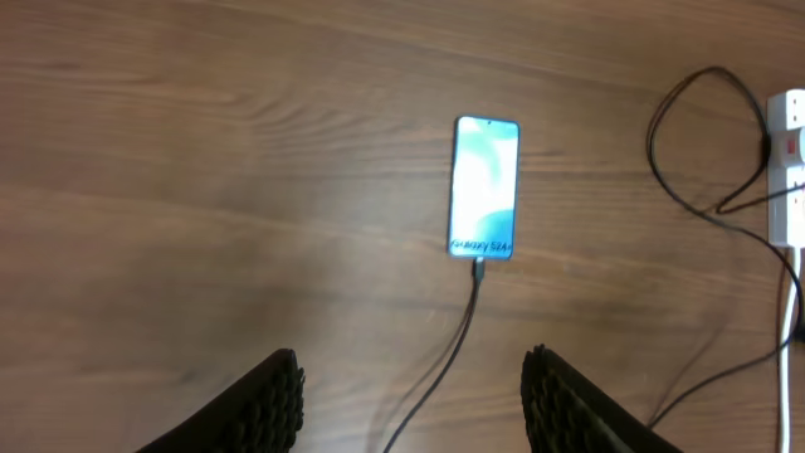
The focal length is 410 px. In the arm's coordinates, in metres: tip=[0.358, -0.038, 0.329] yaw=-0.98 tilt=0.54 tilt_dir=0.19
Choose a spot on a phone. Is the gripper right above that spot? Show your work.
Phone: pixel (487, 136)
Spot straight below the gripper: (327, 269)
Error right in the image ≈ 0.173 m
Error up in the image ≈ 0.149 m
Image right, in the arm's axes = (cos(yaw), sin(yaw)) = (cos(-0.98), sin(-0.98)) = (0.557, -0.830)
Image up, in the arm's axes = (-sin(yaw), cos(yaw)) = (0.830, 0.557)
Move = error right · image right + error up · image up = 0.173 · (0.557, -0.830) + 0.149 · (0.830, 0.557) = (0.220, -0.061) m
Target = tip + move = (0.358, -0.038) + (0.220, -0.061) = (0.578, -0.099) m
Distance to move = √(0.220² + (-0.061)²) = 0.228 m
Lined up (within 0.02 m)? 0.228 ≥ 0.02, so no
